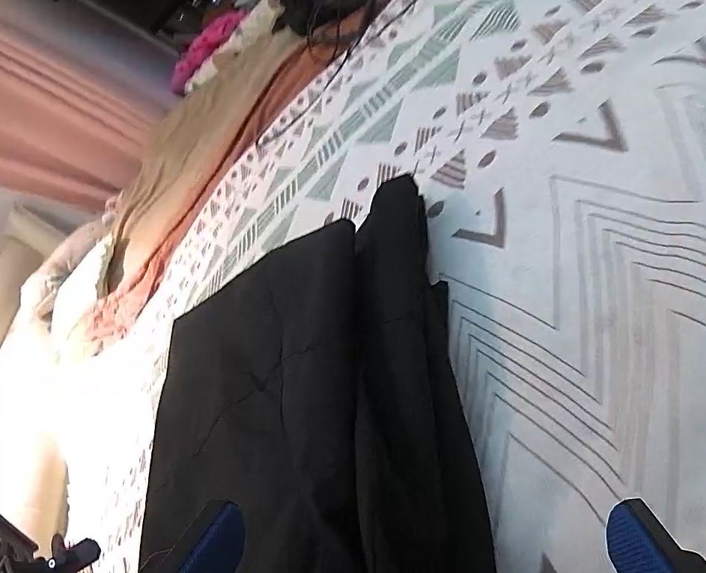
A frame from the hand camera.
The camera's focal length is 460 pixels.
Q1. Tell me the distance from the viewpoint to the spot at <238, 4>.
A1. It's about 1673 millimetres away.

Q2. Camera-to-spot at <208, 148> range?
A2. Roughly 1002 millimetres.

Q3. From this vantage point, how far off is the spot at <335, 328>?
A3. Depth: 242 millimetres.

